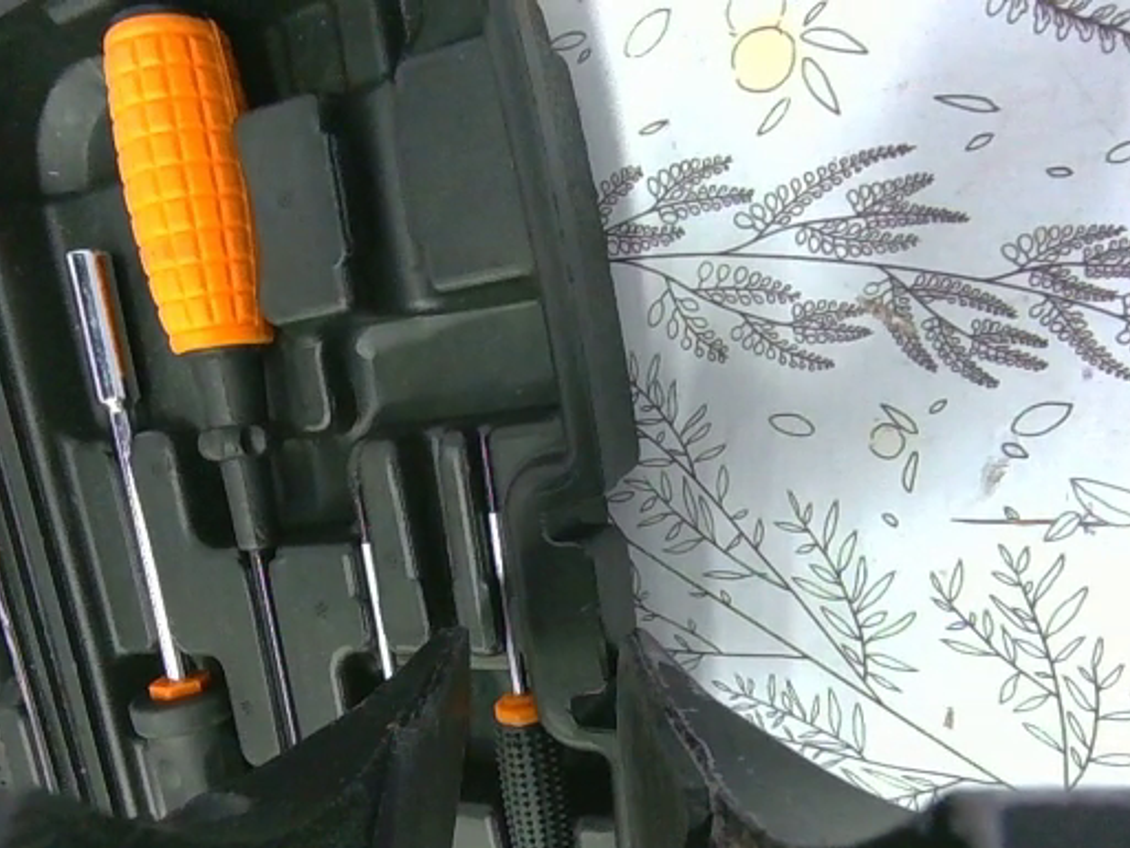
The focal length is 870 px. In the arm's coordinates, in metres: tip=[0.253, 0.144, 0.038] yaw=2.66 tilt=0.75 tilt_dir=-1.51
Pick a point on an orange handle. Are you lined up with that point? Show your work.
Orange handle: at (172, 75)
Where the gripper would land if lowered vertically: (547, 641)
Gap right in the image ≈ -0.079 m
Gap up in the image ≈ 0.100 m
Image right, in the arm's axes = (cos(yaw), sin(yaw)) = (cos(2.66), sin(2.66)) = (-0.886, 0.463)
Image up, in the arm's axes = (-sin(yaw), cos(yaw)) = (-0.463, -0.886)
Move = gap right × image right + gap up × image up = -0.079 × (-0.886, 0.463) + 0.100 × (-0.463, -0.886) = (0.024, -0.125) m
Target = tip + move = (0.253, 0.144) + (0.024, -0.125) = (0.277, 0.019) m
Distance to move = √(0.024² + (-0.125)²) = 0.127 m
Lined up (within 0.02 m)? 0.127 ≥ 0.02, so no
